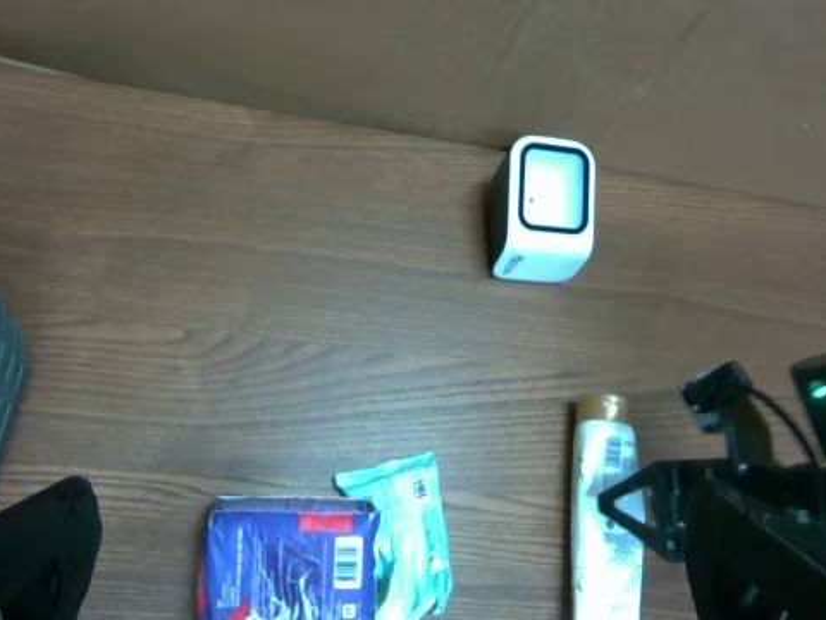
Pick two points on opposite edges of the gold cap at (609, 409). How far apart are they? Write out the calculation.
Real span ~ 4.4 cm
Opposite edges: (577, 409), (627, 409)
Span in pixels = 627 - 577 = 50 px
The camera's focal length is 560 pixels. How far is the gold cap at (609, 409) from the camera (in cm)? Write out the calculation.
Depth = focal length * real span / span in pixels = 560 * 4.4 / 50 = 49.3 cm
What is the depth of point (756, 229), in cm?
67.6
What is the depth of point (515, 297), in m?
0.57
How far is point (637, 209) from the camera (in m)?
0.65
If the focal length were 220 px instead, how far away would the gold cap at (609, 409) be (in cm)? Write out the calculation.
Depth = focal length * real span / span in pixels = 220 * 4.4 / 50 = 19.4 cm
